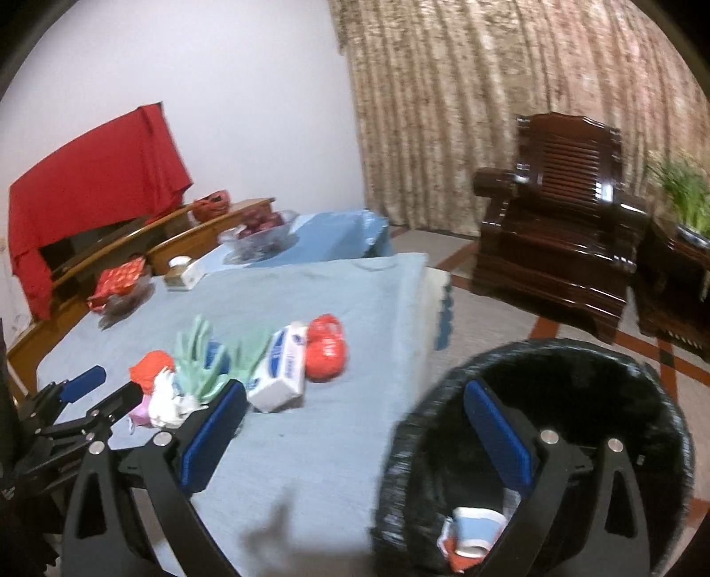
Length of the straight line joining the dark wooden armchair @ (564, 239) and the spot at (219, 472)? Roughly 134.4 centimeters.
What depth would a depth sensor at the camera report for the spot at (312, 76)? It's about 172.3 centimeters away.
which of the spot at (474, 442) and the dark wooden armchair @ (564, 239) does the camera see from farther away My answer is the dark wooden armchair @ (564, 239).
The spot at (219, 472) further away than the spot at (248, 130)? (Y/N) N.
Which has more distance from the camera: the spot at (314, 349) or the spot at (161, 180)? The spot at (161, 180) is deeper.
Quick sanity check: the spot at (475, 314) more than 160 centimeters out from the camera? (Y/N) N.
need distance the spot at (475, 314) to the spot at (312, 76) approx 226.7 centimeters
